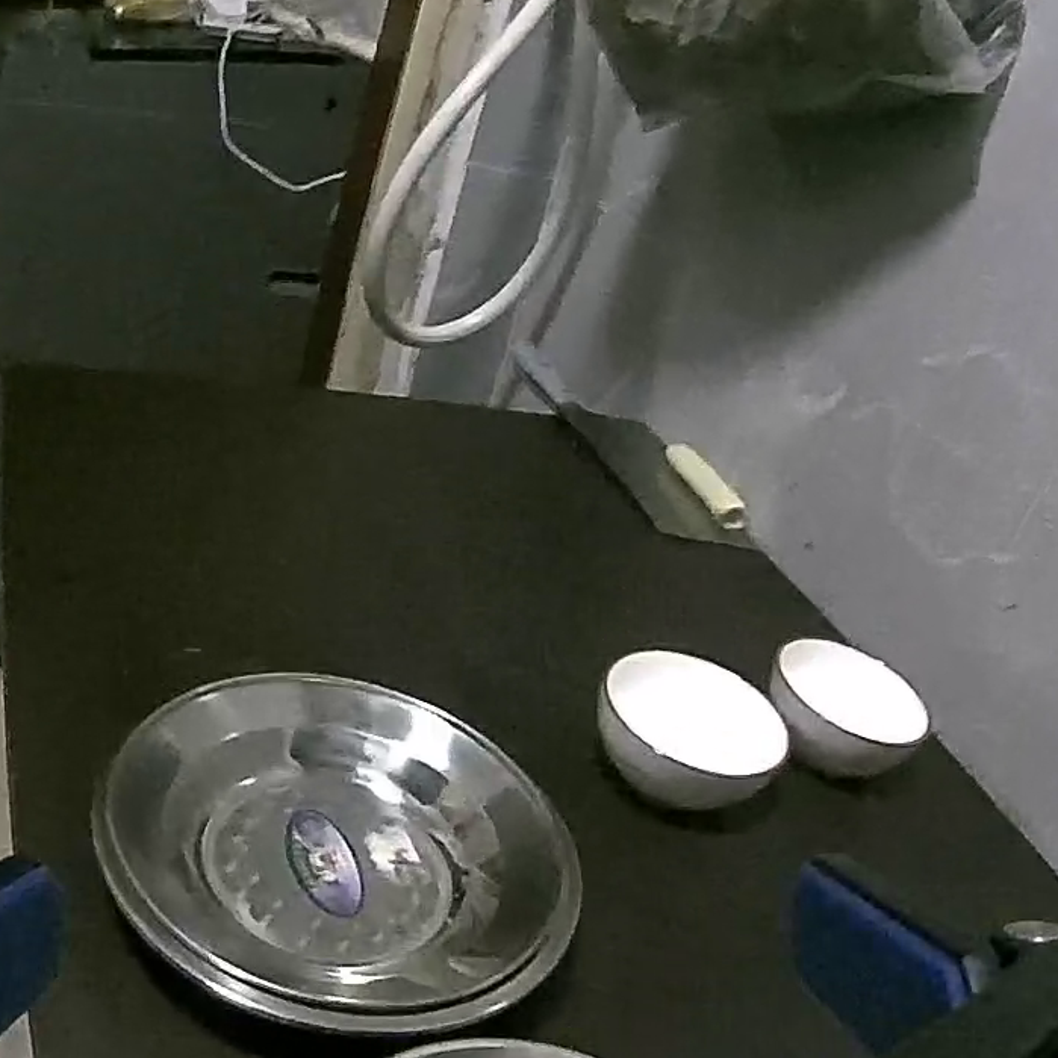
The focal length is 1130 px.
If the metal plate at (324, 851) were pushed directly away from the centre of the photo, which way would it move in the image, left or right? Left
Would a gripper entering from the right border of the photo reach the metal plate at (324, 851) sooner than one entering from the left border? No
